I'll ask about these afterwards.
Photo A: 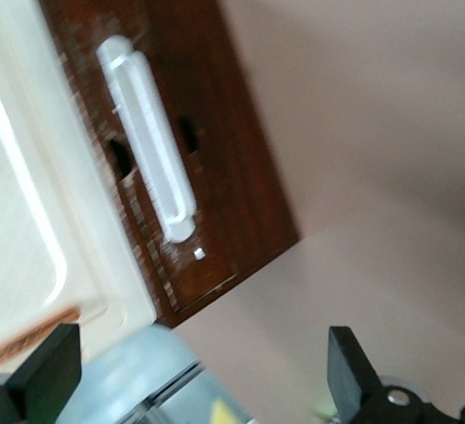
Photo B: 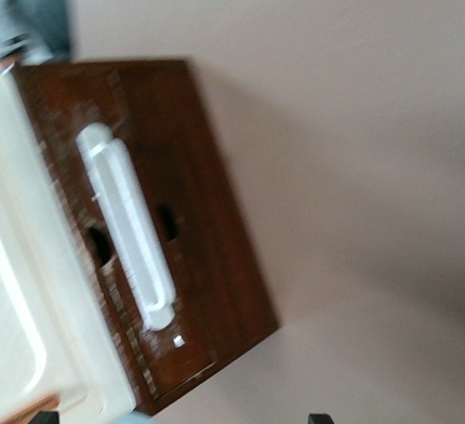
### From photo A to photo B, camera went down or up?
up

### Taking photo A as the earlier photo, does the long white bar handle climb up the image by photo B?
no

